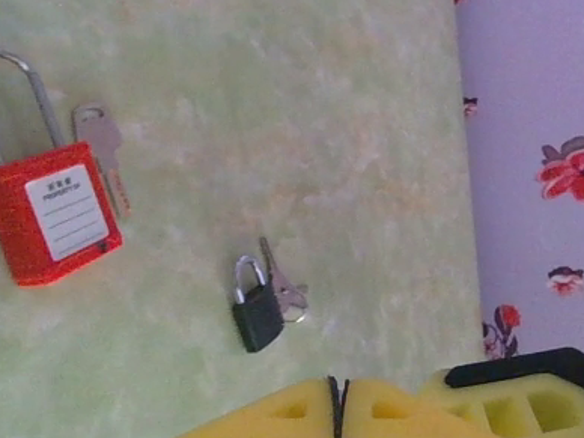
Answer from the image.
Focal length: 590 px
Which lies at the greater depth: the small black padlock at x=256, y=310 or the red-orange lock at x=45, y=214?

The small black padlock

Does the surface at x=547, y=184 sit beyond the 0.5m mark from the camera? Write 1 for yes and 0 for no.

1

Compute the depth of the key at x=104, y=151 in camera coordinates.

About 0.269m

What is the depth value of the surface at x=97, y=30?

About 0.273m

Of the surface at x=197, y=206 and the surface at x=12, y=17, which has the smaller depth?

The surface at x=12, y=17

